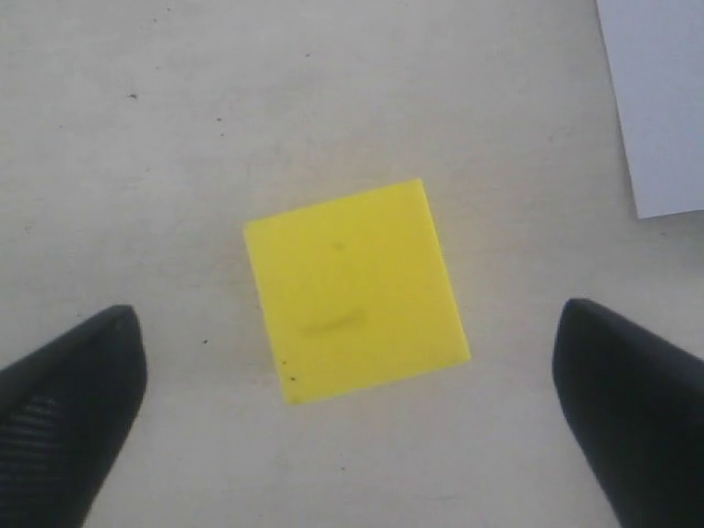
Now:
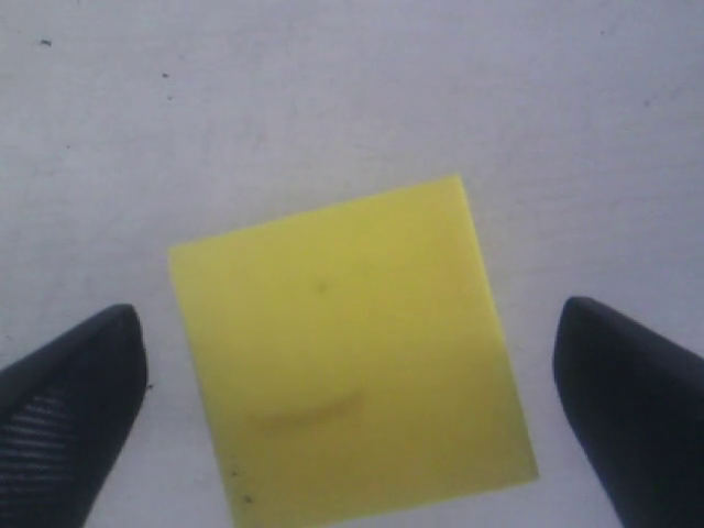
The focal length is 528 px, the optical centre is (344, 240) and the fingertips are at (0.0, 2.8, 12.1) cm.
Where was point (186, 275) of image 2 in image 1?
[256, 240]
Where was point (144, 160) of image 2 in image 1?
[205, 176]
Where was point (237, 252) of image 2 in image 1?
[287, 225]
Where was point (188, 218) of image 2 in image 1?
[237, 216]
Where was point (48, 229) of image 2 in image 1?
[132, 226]
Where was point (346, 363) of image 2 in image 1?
[354, 293]
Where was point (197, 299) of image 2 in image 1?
[262, 255]
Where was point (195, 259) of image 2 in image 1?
[261, 229]
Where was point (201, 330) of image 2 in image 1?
[265, 274]
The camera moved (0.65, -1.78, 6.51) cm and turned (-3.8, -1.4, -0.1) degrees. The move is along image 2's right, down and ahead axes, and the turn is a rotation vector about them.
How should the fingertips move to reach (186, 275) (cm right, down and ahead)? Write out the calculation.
In image 1: (256, 240)
Lens distortion: small
Without the rotation = (256, 240) rotated by (3.8, 1.4, 0.1) degrees = (269, 205)
Parallax in x = 269 - 186 = 83 px
Pixels from centre = 269 - 344 = -75 px
Depth = (focal length * move right - pixels from centre * move ahead) / parallax = (528 * 0.65 - (-75) * 6.51) / 83 = (343.2 - (-488.25)) / 83 = 831.45 / 83 = 10.0 cm
Right of the camera = (x - centre x) * depth / focal length = (186 - 344) * 10.0 / 528 = -3.0 cm
Down from the camera = (y - centre y) * depth / focal length = (275 - 240) * 10.0 / 528 = 0.7 cm
Offset = (right, down, depth) - fingertips = (-3.0, 0.7, 10.0) - (0.0, 2.8, 12.1) = (-3.0, -2.1, -2.1) cm
Between the fingers? no
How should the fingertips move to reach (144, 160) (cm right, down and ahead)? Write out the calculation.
In image 1: (205, 176)
Lens distortion: small
Without the rotation = (205, 176) rotated by (3.8, 1.4, 0.1) degrees = (218, 140)
Parallax in x = 218 - 144 = 74 px
Pixels from centre = 218 - 344 = -126 px
Depth = (focal length * move right - pixels from centre * move ahead) / parallax = (528 * 0.65 - (-126) * 6.51) / 74 = (343.2 - (-820.26)) / 74 = 1163.46 / 74 = 15.7 cm
Right of the camera = (x - centre x) * depth / focal length = (144 - 344) * 15.7 / 528 = -5.9 cm
Down from the camera = (y - centre y) * depth / focal length = (160 - 240) * 15.7 / 528 = -2.4 cm
Offset = (right, down, depth) - fingertips = (-5.9, -2.4, 15.7) - (0.0, 2.8, 12.1) = (-5.9, -5.2, 3.6) cm
Between the fingers? no
